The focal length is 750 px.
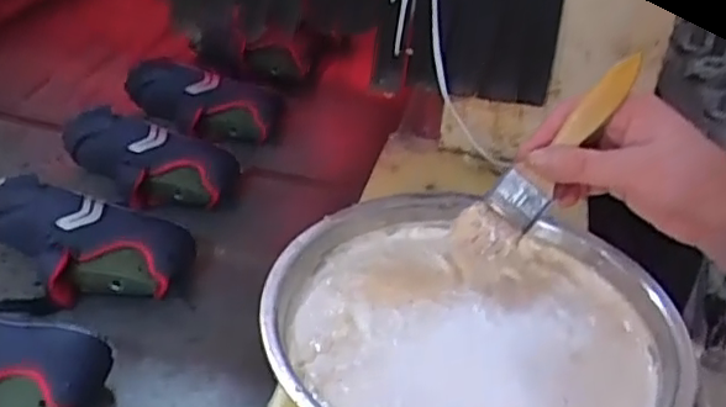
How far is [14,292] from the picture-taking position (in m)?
0.817

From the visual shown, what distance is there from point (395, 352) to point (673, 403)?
0.691ft

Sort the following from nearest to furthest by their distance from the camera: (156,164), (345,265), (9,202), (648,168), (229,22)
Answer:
(648,168) → (345,265) → (9,202) → (156,164) → (229,22)

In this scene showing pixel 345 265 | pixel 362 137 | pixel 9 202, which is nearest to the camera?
pixel 345 265

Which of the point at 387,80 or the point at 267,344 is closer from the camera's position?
the point at 267,344

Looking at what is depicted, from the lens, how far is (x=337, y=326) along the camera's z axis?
0.633 meters

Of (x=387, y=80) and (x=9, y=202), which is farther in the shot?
(x=387, y=80)

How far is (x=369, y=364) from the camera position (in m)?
0.598

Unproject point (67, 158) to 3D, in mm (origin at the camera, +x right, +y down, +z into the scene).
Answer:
(-411, -63, 1041)

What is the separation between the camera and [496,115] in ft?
3.179

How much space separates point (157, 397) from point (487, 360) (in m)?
0.310

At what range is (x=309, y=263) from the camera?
68.1 centimetres

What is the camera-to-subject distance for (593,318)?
653mm

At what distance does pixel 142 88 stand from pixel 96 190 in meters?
0.204

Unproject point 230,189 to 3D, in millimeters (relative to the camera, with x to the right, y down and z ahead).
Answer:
(-174, -19, 982)

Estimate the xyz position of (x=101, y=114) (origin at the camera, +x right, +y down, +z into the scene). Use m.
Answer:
(-0.353, -0.121, 1.013)

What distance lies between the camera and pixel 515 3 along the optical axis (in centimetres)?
85.4

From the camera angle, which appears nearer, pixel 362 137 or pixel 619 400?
pixel 619 400

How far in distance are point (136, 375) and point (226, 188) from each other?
327mm

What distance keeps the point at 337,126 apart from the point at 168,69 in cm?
27.2

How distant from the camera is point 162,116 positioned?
1.247 meters

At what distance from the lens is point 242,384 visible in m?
0.729

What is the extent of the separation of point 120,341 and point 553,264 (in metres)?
0.427
